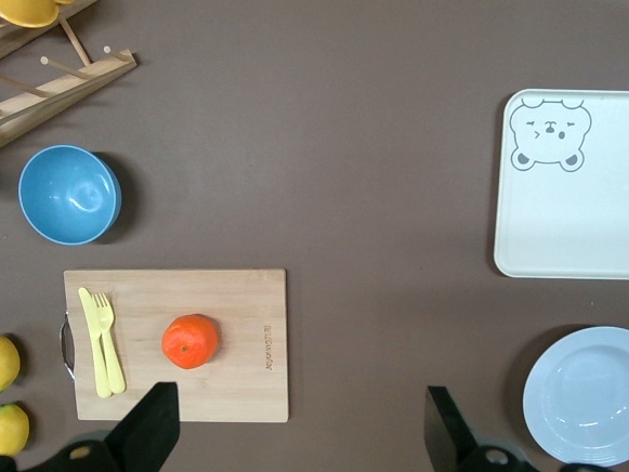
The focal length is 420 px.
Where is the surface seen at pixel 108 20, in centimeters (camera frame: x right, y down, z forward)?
(-28.8, -30.3, 60.5)

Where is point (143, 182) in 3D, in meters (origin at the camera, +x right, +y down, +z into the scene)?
(-0.250, -0.078, 0.625)

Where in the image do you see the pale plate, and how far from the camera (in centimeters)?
[598, 395], 61.5 centimeters

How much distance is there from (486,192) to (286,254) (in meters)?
0.305

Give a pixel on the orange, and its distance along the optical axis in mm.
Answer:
(191, 342), 578 mm

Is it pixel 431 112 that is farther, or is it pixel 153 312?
pixel 153 312

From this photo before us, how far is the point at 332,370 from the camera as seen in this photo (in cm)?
63.7

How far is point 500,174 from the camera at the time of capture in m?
0.594

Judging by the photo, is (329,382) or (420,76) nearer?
(420,76)

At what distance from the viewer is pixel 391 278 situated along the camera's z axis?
61.9 centimetres

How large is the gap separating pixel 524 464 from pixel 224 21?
63.6 cm

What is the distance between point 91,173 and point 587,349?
2.521ft

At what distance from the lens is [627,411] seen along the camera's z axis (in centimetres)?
61.1

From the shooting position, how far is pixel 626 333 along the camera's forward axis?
0.585 metres

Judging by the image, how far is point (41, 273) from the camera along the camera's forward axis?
2.118ft

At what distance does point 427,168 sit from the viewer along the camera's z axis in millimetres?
601

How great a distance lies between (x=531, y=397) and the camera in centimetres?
60.5

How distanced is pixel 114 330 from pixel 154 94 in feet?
1.163
